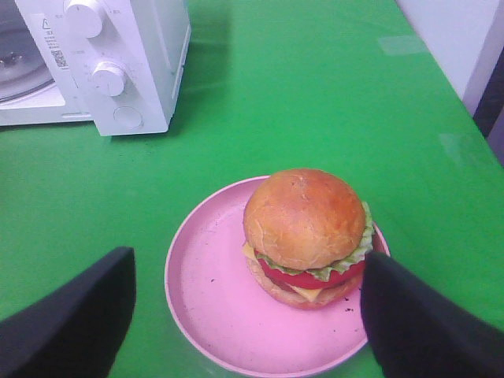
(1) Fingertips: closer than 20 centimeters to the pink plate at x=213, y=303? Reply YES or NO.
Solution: NO.
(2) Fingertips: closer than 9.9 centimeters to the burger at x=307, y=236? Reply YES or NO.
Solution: NO.
